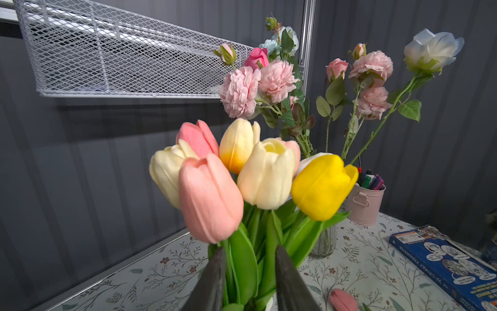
Input: For a 0.06 metres opening, is the yellow tulip narrow enough?
Output: yes
Input: What's the distance to the yellow tulip from the camera position? Round it. Tell me briefly.
Output: Close to 0.11 metres.
